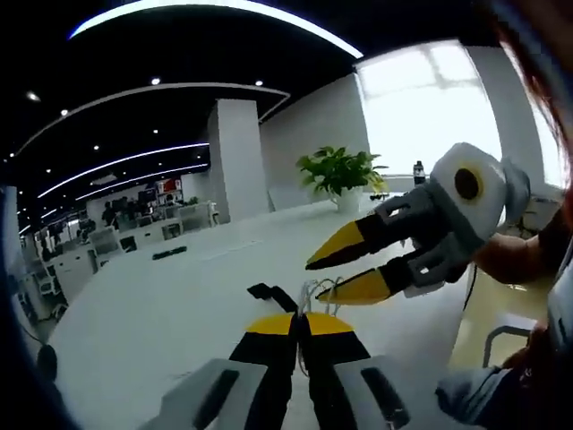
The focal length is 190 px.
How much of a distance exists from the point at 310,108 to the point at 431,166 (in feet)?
6.997

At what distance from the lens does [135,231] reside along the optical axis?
1.624 m

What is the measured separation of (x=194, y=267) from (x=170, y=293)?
14.0 centimetres

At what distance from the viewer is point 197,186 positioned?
15.092 ft

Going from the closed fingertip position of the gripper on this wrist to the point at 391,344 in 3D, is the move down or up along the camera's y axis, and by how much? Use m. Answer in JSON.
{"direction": "down", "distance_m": 0.076}

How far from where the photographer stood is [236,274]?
1.280ft

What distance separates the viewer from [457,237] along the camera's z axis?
11.1 centimetres

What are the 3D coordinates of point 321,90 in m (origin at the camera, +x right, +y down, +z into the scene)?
(0.437, -2.178, 2.456)

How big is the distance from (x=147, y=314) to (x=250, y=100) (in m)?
3.366

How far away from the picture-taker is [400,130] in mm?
1818

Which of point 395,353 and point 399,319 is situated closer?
point 395,353

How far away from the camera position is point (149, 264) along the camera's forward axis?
505 mm

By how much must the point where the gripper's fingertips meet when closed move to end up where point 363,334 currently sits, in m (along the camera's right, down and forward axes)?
(0.080, 0.073, 0.055)

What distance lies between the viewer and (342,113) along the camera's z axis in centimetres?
232.9

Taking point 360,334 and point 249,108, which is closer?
point 360,334

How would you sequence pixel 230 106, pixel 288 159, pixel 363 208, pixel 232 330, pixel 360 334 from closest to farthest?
pixel 360 334
pixel 232 330
pixel 363 208
pixel 230 106
pixel 288 159

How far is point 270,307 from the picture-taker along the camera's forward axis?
10.31 inches

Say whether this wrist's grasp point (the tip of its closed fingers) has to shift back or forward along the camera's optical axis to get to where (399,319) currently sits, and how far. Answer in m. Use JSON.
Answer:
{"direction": "forward", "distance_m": 0.063}

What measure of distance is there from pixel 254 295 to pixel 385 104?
8.449 feet

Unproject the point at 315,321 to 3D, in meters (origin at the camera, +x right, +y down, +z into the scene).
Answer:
(0.011, 0.052, 0.094)

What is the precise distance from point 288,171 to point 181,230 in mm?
2277

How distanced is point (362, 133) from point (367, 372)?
8.731ft

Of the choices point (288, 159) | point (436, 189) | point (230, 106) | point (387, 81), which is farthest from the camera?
point (288, 159)

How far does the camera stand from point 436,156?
5.155 feet

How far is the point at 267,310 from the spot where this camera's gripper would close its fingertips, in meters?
0.156

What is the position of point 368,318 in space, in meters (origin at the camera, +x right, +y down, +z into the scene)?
(0.093, 0.116, 0.204)

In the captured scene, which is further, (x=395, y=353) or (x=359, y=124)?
(x=359, y=124)
